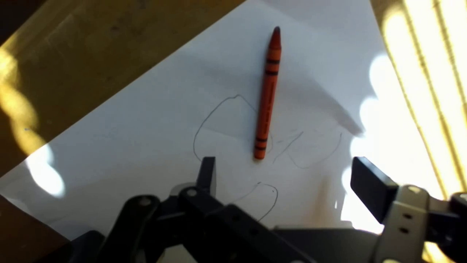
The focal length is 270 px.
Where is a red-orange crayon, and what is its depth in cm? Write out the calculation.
Pixel: (267, 98)
Edge pixels: (259, 159), (277, 26)
Span in pixels = √((277 - 259)² + (159 - 26)²) = 134 px
True span ≈ 8.7 cm
Depth = focal length × true span / span in pixels = 270 × 8.7 / 134 = 17.5 cm
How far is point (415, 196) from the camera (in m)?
0.113
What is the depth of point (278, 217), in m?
0.221
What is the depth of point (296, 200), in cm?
21.3
